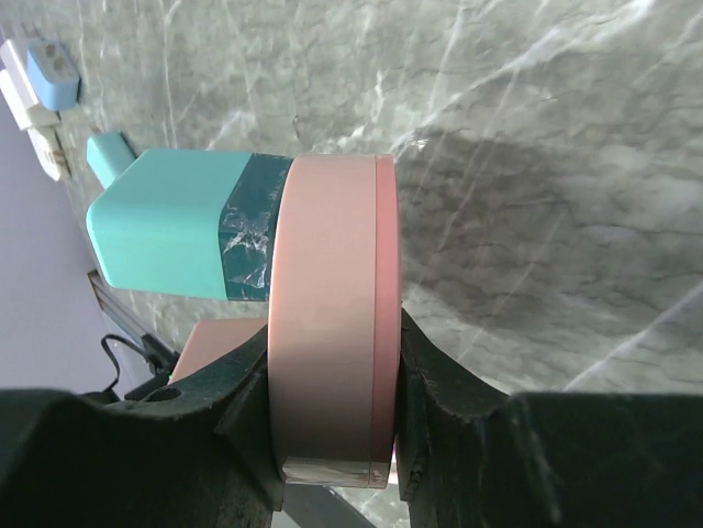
(1) distance camera the spot at (479, 167)
No need to be exact.
Solution: around 6 inches
(2) distance camera the spot at (512, 283)
No need to be exact.
Solution: around 7 inches
(3) distance camera the spot at (593, 202)
No need to be exact.
Solution: around 5 inches
(4) distance camera the spot at (632, 382)
No need to be exact.
Solution: around 6 inches
(5) distance camera the spot at (403, 121)
No need to be exact.
Solution: around 7 inches
(6) distance camera the spot at (107, 250)
No need to be exact.
Solution: around 4 inches
